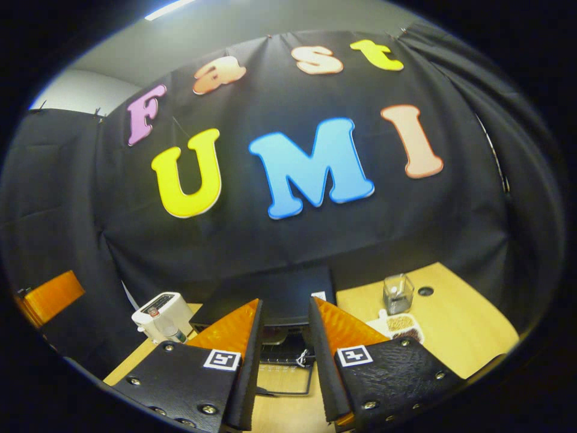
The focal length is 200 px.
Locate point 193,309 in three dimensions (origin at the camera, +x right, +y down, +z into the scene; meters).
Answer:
(-0.384, 0.430, 0.635)

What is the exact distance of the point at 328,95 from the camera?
549 millimetres

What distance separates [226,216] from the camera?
622mm

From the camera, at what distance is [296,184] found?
0.592m

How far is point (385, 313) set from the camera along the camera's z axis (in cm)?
43.2

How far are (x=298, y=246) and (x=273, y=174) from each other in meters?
0.276

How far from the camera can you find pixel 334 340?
82mm

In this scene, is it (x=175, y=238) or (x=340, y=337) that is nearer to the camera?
(x=340, y=337)

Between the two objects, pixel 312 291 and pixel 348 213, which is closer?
pixel 312 291

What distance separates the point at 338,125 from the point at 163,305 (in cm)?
87.3

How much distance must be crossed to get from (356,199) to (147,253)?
868mm

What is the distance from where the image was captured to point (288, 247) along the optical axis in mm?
622

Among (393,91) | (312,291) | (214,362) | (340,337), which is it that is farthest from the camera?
(393,91)

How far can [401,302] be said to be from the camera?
17.00 inches

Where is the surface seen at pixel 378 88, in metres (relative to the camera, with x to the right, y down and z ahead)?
(0.354, -0.565, 0.528)

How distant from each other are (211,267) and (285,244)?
0.980 ft

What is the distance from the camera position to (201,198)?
61.6 centimetres

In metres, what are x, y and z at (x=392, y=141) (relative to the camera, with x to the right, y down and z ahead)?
(0.360, -0.296, 0.552)

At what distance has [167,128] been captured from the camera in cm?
59.7

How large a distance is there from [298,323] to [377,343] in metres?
0.296

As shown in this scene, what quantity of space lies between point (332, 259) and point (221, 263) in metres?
0.389

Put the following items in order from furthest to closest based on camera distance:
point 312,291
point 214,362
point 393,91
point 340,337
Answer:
point 393,91, point 312,291, point 340,337, point 214,362

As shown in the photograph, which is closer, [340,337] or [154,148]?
[340,337]
